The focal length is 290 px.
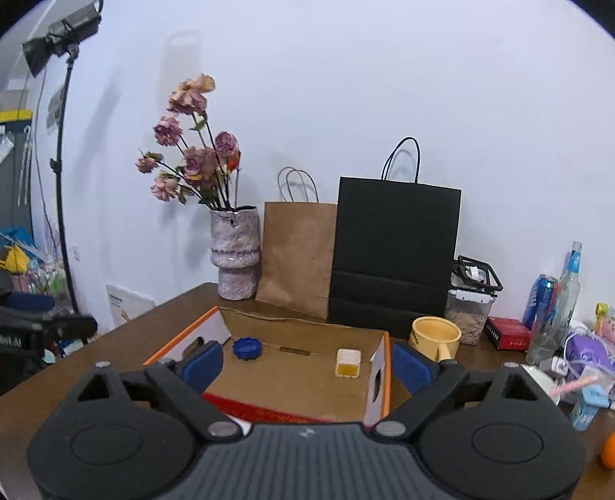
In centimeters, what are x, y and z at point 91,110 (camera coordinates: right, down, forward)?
(-111.5, -85.7, 95.4)

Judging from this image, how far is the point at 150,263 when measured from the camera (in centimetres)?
101.6

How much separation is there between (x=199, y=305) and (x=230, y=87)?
0.635m

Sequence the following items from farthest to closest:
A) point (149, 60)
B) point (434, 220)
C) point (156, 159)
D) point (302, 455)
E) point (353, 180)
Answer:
point (149, 60) > point (156, 159) > point (353, 180) > point (434, 220) > point (302, 455)

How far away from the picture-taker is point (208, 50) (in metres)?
0.669

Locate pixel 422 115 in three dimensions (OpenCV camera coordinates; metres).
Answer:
(0.261, -0.373, 0.544)

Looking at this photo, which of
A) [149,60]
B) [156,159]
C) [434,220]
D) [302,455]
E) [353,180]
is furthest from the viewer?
[149,60]

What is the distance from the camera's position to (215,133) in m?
0.748

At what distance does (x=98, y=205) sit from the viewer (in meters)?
1.082

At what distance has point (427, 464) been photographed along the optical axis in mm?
43

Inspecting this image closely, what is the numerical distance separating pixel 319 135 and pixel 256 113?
0.201 meters

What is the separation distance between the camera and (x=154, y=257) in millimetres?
998

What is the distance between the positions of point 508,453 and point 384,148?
0.669m

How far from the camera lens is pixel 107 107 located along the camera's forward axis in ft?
2.963

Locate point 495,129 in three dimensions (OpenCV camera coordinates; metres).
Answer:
(0.427, -0.339, 0.486)

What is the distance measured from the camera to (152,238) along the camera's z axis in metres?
0.976

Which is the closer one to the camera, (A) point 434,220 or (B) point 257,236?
(A) point 434,220

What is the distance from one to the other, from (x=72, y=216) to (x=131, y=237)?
705mm

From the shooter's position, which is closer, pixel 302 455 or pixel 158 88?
pixel 302 455

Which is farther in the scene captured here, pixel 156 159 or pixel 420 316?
pixel 156 159

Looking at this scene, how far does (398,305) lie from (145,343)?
53.8 centimetres

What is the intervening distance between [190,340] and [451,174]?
0.635 metres

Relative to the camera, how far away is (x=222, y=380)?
437 mm
